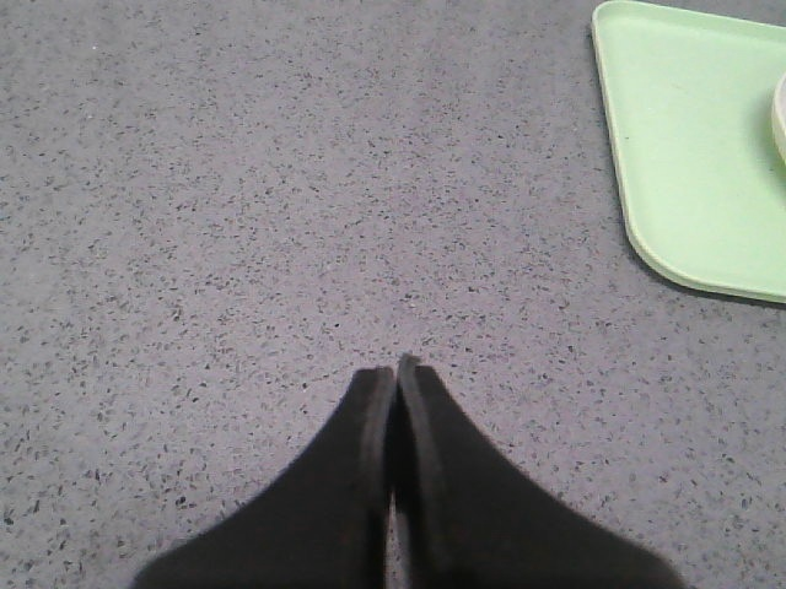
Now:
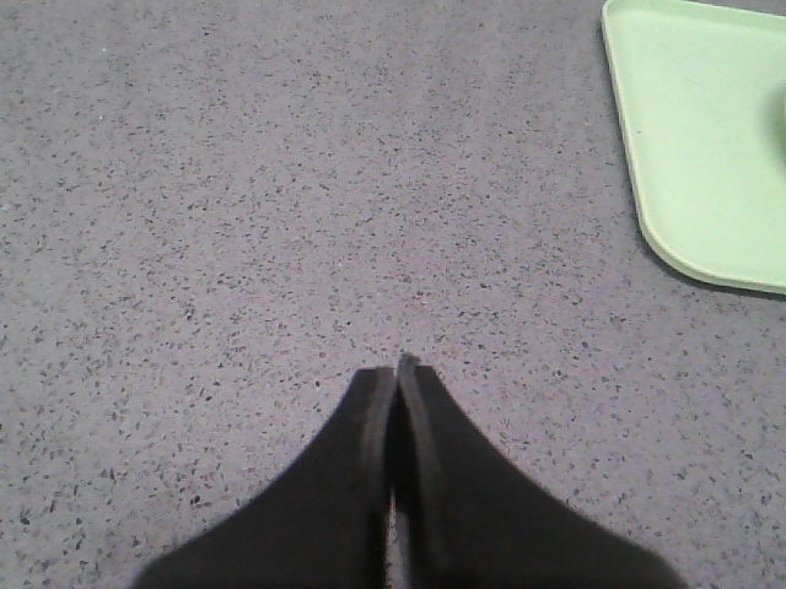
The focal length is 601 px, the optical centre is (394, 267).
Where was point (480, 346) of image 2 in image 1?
[467, 349]
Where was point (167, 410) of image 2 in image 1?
[153, 411]
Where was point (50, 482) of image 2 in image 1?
[35, 483]
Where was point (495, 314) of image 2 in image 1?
[482, 318]
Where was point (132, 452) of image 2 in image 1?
[117, 452]
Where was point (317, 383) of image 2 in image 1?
[304, 385]
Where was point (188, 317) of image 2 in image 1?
[175, 317]
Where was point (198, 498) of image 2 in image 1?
[183, 499]
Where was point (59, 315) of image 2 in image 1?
[45, 315]
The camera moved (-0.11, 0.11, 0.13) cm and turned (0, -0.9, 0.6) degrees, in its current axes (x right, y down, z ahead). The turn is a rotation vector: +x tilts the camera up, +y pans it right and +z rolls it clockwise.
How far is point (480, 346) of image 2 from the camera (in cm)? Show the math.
Same point in image 1: (467, 349)
Lens distortion: small
Without the rotation = (467, 349) rotated by (0, 0.9, -0.6) degrees = (477, 348)
Shift in x = 477 - 480 = -3 px, too small to triangulate
Depth by eye ~ 26.9 cm
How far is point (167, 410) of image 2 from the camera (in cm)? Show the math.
Same point in image 1: (153, 411)
Lens distortion: small
Without the rotation = (153, 411) rotated by (0, 0.9, -0.6) degrees = (165, 413)
Shift in y = 413 - 410 = 3 px, too small to triangulate
Depth by eye ~ 23.7 cm
